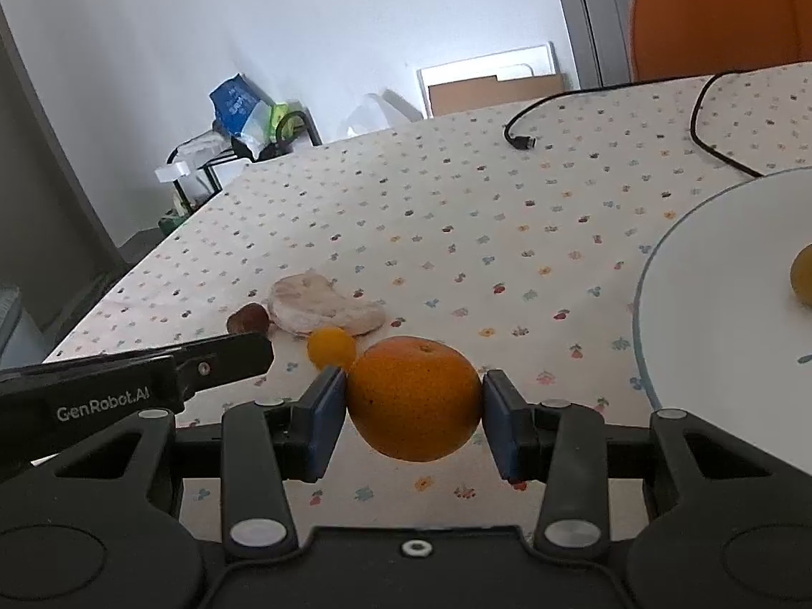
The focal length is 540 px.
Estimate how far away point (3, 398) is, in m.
0.10
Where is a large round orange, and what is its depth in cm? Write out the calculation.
Position in the image: (411, 390)
Edge pixels: (414, 337), (414, 461)
Size in pixels = 461 - 337 = 124 px
Physical size ~ 3.0 cm
Distance = focal length * physical size / size in pixels = 540 * 3.0 / 124 = 13.1 cm
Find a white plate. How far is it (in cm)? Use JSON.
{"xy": [726, 341], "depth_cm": 18.3}
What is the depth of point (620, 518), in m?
0.15
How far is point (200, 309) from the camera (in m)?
0.37
